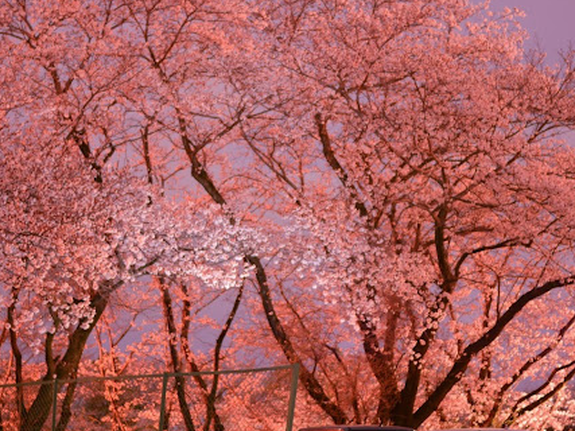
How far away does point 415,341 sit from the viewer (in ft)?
99.3

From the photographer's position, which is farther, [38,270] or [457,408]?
[457,408]

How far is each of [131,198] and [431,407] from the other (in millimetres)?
9570

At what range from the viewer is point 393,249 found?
1188 inches

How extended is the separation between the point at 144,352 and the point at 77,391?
29.1ft

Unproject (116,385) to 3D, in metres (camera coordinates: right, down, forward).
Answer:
(-5.73, 5.71, 38.84)

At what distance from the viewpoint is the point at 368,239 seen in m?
30.5

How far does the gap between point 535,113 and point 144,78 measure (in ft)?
34.4

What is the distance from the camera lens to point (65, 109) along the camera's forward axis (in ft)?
101

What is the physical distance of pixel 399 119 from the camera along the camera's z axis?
99.0ft

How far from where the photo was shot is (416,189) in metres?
30.8

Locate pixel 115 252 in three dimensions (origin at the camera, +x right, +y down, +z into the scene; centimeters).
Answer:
(-454, 98, 3061)

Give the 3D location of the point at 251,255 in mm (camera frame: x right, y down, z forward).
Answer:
(-978, 1069, 31303)

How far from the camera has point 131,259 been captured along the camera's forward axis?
99.1ft

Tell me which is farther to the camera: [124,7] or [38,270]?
[124,7]

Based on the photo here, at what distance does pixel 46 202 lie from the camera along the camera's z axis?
25590 millimetres

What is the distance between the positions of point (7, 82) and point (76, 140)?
2.63 m

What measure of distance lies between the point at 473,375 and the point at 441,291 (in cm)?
630

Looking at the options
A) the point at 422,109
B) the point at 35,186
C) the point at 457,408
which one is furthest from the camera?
the point at 457,408

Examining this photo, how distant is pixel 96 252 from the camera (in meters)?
28.4

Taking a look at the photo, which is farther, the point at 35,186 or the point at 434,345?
the point at 434,345

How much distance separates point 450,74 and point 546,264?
19.0 ft

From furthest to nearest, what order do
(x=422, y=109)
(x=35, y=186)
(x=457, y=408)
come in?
(x=457, y=408) > (x=422, y=109) > (x=35, y=186)
